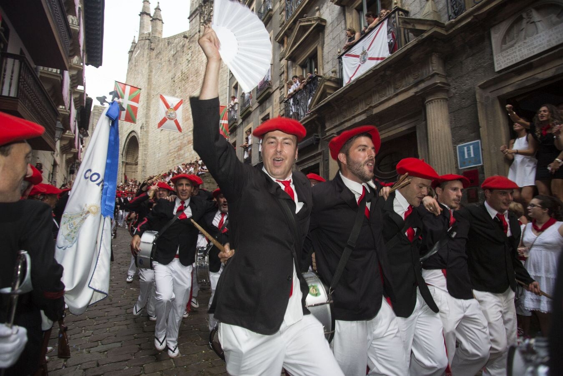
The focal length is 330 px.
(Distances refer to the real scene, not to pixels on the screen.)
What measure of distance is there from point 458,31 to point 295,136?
6.49 m

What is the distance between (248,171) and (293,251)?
1.83 feet

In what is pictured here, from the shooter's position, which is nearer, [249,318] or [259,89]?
[249,318]

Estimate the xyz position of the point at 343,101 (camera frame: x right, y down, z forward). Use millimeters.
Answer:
(1971, -2736, 10312)

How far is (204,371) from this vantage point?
11.5ft

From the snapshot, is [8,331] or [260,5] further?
[260,5]

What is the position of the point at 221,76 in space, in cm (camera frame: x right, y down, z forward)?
(-464, -858, 2509)

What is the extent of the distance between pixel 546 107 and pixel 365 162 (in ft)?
13.0

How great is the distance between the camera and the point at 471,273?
144 inches

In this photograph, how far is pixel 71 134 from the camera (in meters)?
20.3

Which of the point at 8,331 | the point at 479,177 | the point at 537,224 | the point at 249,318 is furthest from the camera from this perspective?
the point at 479,177

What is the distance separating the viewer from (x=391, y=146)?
9719 millimetres

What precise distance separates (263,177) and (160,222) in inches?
138

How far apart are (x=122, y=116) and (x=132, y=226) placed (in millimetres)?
3990

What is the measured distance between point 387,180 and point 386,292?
7418 mm

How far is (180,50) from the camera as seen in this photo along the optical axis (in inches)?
1345

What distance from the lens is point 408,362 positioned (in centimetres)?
267

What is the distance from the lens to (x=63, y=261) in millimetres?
2562

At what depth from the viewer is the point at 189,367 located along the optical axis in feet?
11.8

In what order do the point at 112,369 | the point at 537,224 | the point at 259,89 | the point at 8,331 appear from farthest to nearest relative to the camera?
1. the point at 259,89
2. the point at 537,224
3. the point at 112,369
4. the point at 8,331

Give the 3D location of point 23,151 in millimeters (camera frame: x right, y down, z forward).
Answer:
(-1305, -185, 1653)

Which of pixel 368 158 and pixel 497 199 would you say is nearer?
pixel 368 158

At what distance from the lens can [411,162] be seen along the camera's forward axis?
128 inches
